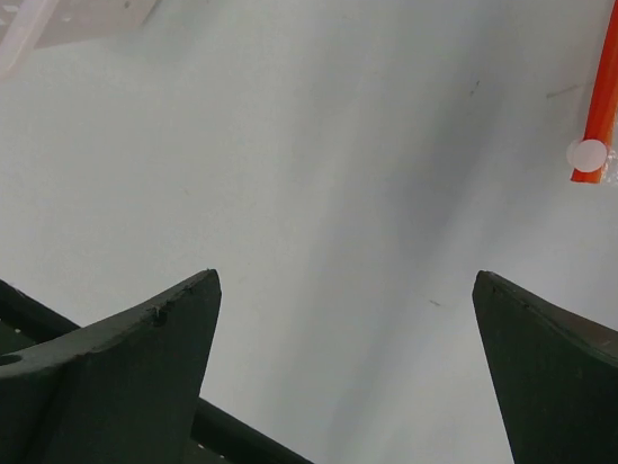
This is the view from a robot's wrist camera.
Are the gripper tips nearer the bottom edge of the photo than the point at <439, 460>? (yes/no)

no

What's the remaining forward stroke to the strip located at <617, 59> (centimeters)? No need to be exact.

12 centimeters

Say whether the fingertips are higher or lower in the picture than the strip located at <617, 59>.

lower

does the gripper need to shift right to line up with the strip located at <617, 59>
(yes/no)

yes

